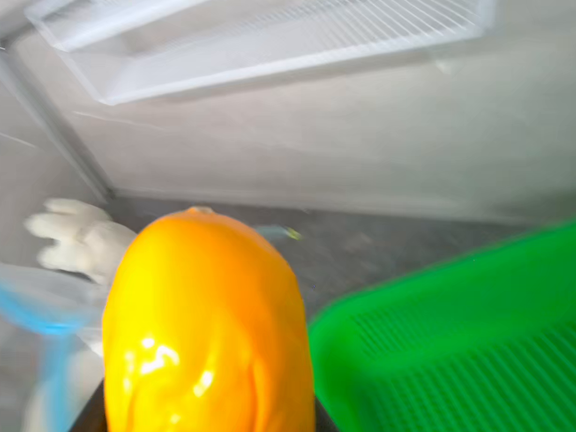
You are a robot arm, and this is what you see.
**Question:** Where along the depth axis is the orange-yellow mango at <204, 330>, counting from the camera?
**Answer:** 6.1 centimetres, roughly.

**Question:** How far does the camera sit from pixel <516, 385>?
**Answer:** Approximately 37.1 centimetres.

**Question:** By how much does the camera's distance to pixel <430, 119> exceed its distance to pixel <497, 382>?
**Answer:** My estimate is 6.1 centimetres.

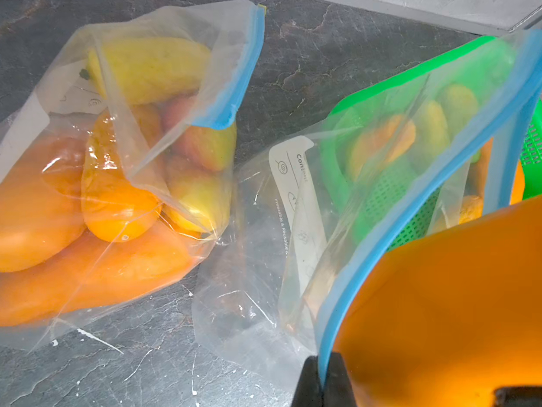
**Question:** Where along the depth axis is pixel <354, 381>, counting from the camera?
**Answer:** 9.2 centimetres, roughly.

**Question:** How far does the camera sit from pixel <4, 367>?
**Answer:** Approximately 30.1 centimetres.

**Question:** By how much does the camera's distance to pixel <276, 128> exceed its distance to pixel <36, 277>?
**Answer:** My estimate is 14.3 centimetres.

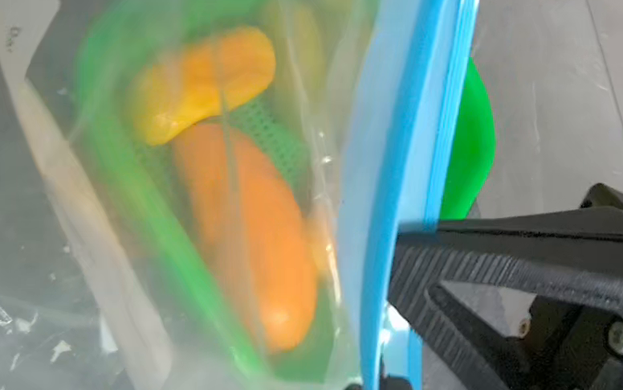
**Question:** Where along the depth axis is pixel <458, 333>, counting from the camera?
**Answer:** 14.7 centimetres, roughly.

**Question:** How far does the camera sit from pixel <492, 248>?
**Answer:** Approximately 13.7 centimetres.

**Question:** By how much does the camera's distance to pixel <593, 379> exceed its distance to pixel <348, 326>?
**Answer:** My estimate is 3.1 centimetres.

